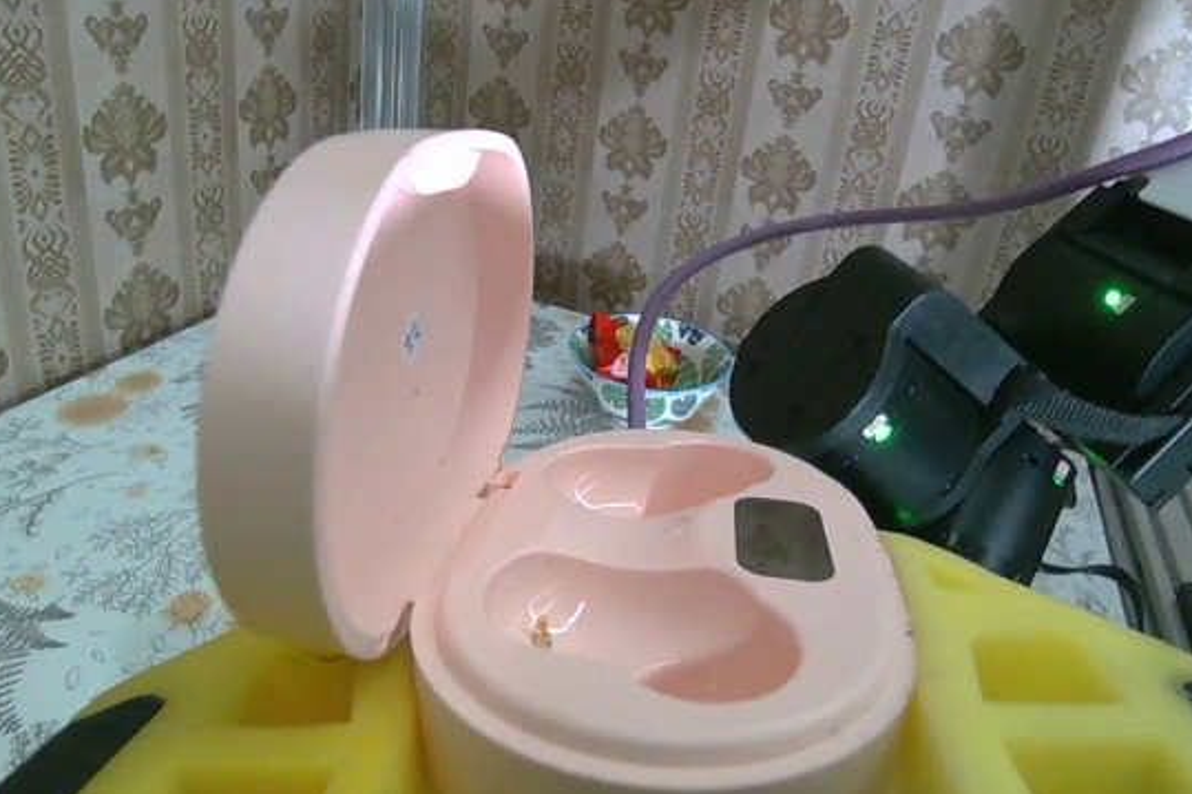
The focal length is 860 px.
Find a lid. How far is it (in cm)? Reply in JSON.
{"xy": [363, 374], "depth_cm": 6.3}
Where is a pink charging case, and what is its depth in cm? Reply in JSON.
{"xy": [649, 618], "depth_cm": 6.9}
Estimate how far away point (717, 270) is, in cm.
82.3
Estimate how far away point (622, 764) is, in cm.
5.2
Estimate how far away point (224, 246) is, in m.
0.73
